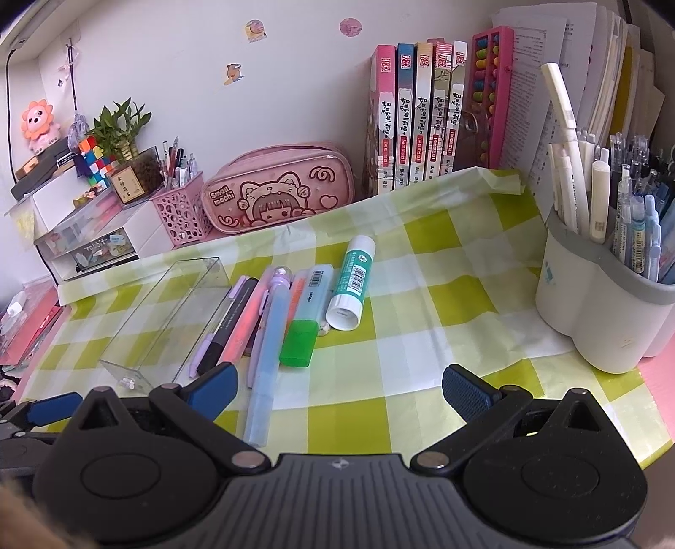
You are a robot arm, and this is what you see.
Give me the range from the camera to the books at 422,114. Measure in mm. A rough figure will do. 286
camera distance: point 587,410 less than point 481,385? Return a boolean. true
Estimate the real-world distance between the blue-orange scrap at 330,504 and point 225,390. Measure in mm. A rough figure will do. blue-orange scrap not visible
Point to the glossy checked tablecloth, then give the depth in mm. 422,321, 264 millimeters
